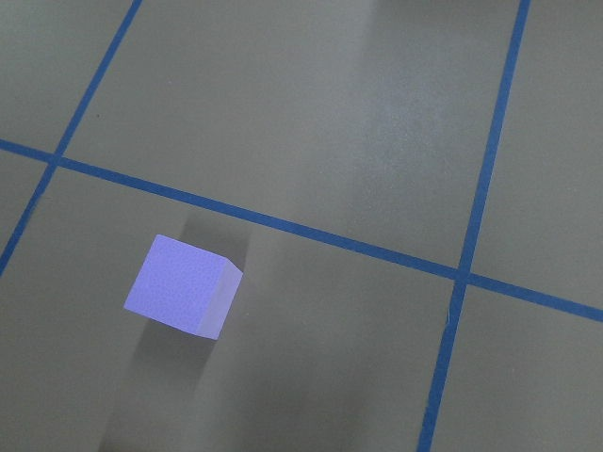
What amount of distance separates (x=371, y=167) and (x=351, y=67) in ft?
0.366

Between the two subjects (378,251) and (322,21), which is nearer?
(378,251)

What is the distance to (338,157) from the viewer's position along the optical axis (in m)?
0.413

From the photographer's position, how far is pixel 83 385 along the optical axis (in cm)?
37.0

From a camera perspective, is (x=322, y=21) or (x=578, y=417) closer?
(x=578, y=417)

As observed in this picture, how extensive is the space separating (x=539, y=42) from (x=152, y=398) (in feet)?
1.618

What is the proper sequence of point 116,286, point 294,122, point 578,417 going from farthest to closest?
point 294,122, point 116,286, point 578,417

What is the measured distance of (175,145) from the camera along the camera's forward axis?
16.92 inches

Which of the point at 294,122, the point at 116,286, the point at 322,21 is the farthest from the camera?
the point at 322,21

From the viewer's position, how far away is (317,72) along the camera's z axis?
442 mm

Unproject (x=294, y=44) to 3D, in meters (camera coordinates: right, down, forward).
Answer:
(-0.008, -0.188, 0.453)

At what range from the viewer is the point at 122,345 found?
1.237ft

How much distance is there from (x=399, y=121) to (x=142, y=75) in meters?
0.270

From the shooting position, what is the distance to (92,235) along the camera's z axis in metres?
0.408

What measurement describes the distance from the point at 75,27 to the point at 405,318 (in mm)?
465

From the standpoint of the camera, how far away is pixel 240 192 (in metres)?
0.410

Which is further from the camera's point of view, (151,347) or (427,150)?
(427,150)

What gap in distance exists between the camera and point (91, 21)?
482 mm

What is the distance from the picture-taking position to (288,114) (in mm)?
430

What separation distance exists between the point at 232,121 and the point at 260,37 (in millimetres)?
103

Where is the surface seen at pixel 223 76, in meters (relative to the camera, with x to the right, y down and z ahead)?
(-0.080, -0.153, 0.448)

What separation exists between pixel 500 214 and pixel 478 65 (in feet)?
0.509

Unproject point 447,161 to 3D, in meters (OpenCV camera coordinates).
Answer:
(0.135, -0.059, 0.404)
